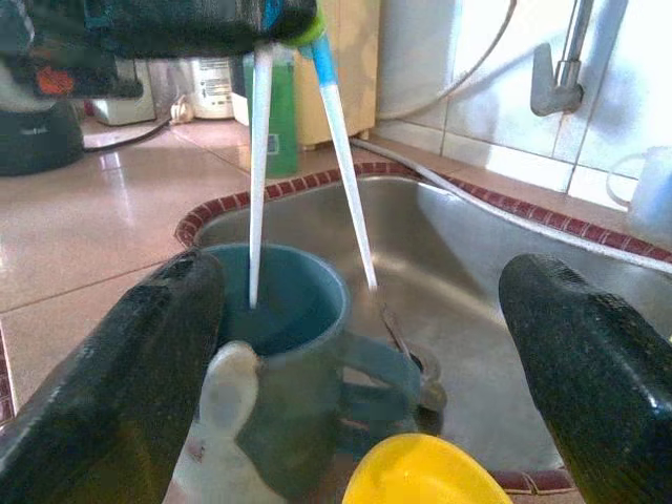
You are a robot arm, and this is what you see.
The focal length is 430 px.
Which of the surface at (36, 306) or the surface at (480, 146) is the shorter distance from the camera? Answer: the surface at (36, 306)
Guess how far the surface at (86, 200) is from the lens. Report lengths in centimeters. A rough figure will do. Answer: about 48 centimetres
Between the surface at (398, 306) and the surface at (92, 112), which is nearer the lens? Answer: the surface at (398, 306)
